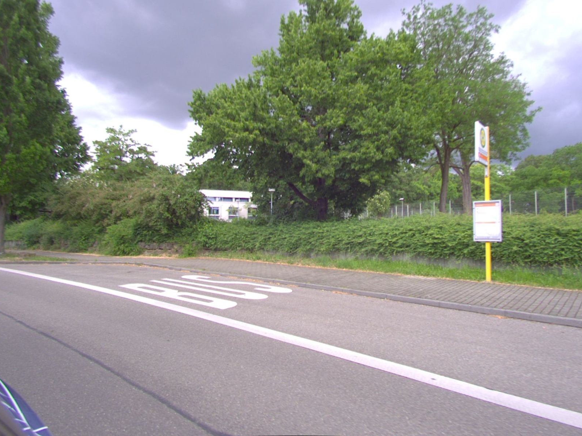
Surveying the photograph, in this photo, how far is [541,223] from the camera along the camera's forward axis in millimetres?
8851

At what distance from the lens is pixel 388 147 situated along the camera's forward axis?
12.2 meters

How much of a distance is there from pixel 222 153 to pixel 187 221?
3473mm

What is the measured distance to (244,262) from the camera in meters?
12.4

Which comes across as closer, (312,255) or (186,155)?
(312,255)

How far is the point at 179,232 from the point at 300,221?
5.19m

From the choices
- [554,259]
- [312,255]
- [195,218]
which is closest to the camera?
[554,259]

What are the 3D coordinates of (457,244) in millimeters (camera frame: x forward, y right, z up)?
(9529, 4409, -681)

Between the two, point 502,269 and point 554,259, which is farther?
point 502,269

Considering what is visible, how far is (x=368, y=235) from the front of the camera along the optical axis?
38.2ft

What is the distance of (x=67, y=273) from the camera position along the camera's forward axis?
446 inches

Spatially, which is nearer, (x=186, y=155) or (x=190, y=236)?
(x=190, y=236)

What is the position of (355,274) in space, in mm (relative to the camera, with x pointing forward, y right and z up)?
(9346, 1673, -1414)

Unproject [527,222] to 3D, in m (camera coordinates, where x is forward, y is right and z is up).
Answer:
(8.90, 5.89, -0.12)

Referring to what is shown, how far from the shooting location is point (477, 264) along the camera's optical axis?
28.3 ft

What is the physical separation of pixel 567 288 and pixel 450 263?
307 cm

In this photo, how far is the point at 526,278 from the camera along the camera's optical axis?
25.7 ft

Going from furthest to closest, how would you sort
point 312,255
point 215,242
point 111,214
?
point 111,214 > point 215,242 > point 312,255

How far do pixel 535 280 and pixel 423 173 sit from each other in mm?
24945

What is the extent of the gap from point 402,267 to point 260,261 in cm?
508

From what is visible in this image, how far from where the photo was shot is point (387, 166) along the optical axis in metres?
12.7

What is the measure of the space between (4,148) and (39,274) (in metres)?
6.92

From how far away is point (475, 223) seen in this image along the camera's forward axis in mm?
9805
